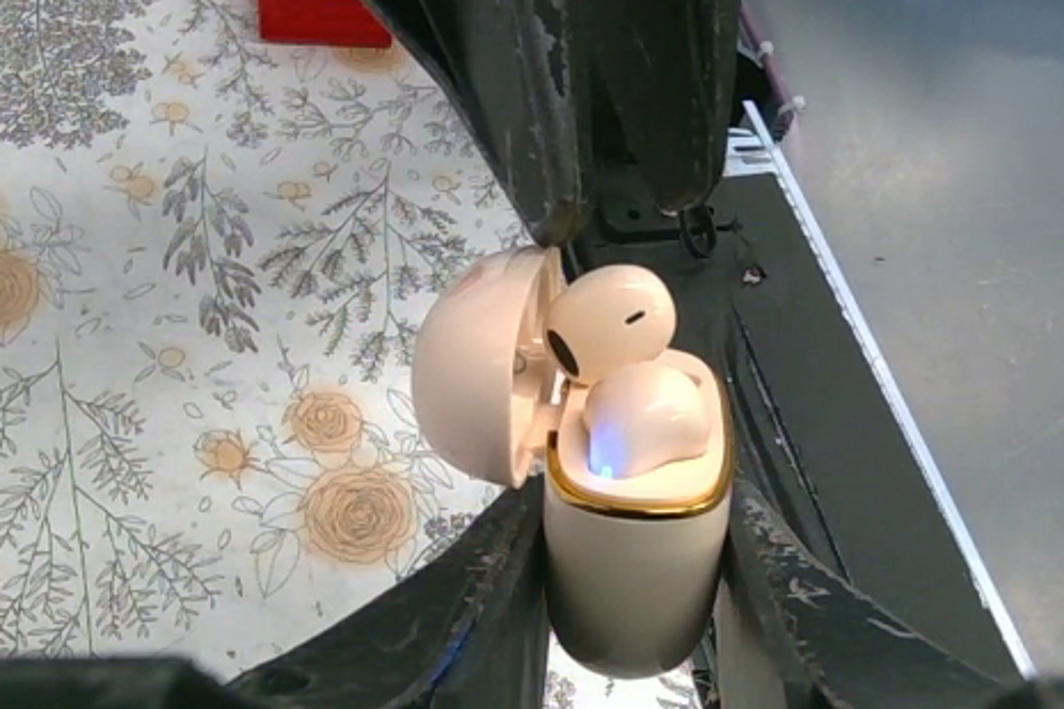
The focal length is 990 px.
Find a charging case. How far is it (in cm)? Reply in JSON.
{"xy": [637, 529], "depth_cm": 10.9}
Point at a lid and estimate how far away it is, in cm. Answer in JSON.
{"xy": [481, 367], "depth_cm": 11.3}
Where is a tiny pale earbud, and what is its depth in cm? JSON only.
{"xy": [609, 316], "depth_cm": 12.8}
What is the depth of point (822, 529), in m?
0.415
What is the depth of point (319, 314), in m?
0.410
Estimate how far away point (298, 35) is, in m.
0.484
